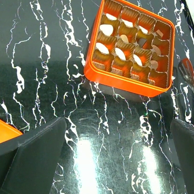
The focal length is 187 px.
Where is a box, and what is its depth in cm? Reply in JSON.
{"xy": [129, 84], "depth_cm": 38.4}
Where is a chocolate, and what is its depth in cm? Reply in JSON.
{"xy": [106, 30], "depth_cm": 40.8}
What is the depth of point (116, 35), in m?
0.412
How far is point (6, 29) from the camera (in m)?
0.358
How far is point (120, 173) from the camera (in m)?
0.376
